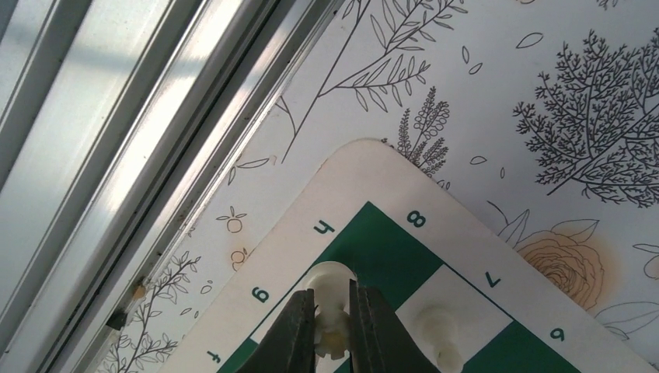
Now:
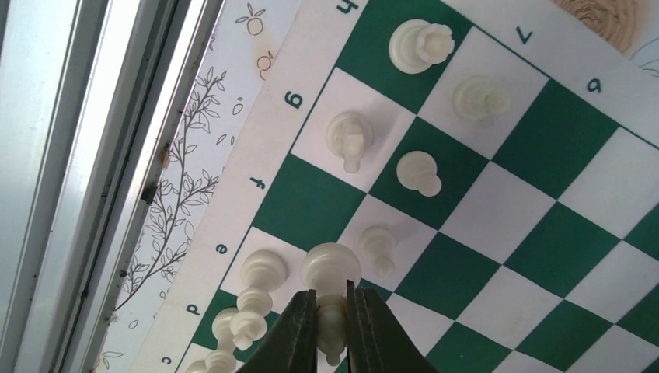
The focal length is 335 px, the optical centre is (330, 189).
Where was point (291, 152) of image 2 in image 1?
[250, 338]
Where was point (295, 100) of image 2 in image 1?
[262, 295]
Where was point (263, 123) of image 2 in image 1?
[227, 307]
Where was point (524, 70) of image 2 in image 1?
[490, 309]
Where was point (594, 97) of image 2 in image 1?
[556, 344]
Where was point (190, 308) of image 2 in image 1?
out of view
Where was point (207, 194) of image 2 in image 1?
[163, 354]
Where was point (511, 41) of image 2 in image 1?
[479, 283]
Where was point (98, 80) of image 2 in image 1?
[78, 243]
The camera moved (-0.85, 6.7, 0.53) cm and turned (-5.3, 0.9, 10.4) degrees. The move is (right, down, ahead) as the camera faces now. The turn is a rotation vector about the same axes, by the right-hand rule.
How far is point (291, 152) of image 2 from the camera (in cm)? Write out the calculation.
Match in image 1: (250, 338)
Lens distortion: small
Corrected for the turn = (250, 338) rotated by (5.3, -0.9, -10.4) degrees = (272, 315)
Parallax in y = 315 - 152 = 163 px
Pixels from centre = 315 - 189 = 126 px
Depth = (focal length * move down - pixels from centre * move ahead) / parallax = (335 * 6.7 - 126 * 0.53) / 163 = (2244.5 - 66.78) / 163 = 2177.72 / 163 = 13.4 cm
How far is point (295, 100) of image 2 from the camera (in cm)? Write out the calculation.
Match in image 1: (262, 295)
Lens distortion: small
Corrected for the turn = (262, 295) rotated by (5.3, -0.9, -10.4) degrees = (275, 273)
Parallax in y = 273 - 100 = 173 px
Pixels from centre = 273 - 189 = 84 px
Depth = (focal length * move down - pixels from centre * move ahead) / parallax = (335 * 6.7 - 84 * 0.53) / 173 = (2244.5 - 44.52) / 173 = 2199.98 / 173 = 12.7 cm
